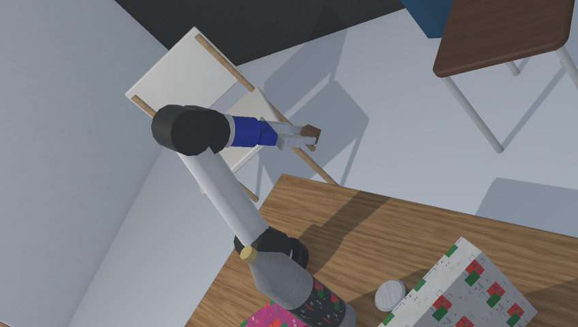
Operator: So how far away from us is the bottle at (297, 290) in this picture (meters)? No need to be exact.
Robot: 1.3
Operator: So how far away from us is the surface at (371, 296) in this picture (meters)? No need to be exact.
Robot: 1.4
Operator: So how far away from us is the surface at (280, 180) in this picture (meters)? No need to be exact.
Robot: 1.9
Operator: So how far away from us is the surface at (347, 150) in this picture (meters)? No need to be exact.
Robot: 2.9
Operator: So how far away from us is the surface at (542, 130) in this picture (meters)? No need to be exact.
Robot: 2.3
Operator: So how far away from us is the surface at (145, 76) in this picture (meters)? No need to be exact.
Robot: 2.7
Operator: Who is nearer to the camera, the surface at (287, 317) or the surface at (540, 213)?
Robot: surface at (287, 317)
